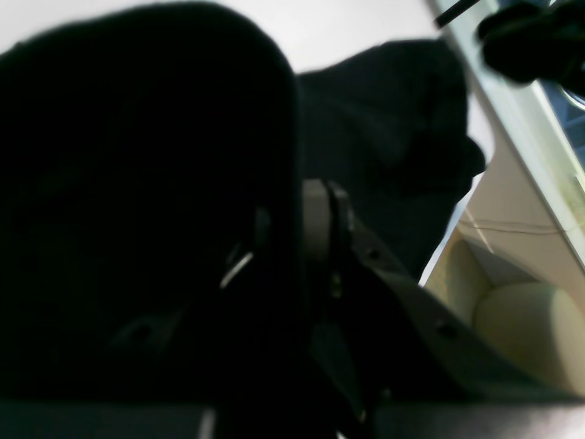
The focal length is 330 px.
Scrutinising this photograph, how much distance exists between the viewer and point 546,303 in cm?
146.4

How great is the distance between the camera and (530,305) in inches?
59.02

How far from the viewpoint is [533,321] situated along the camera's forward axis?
1.451 meters

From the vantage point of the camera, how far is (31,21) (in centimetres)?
16.0

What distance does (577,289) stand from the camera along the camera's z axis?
1696mm
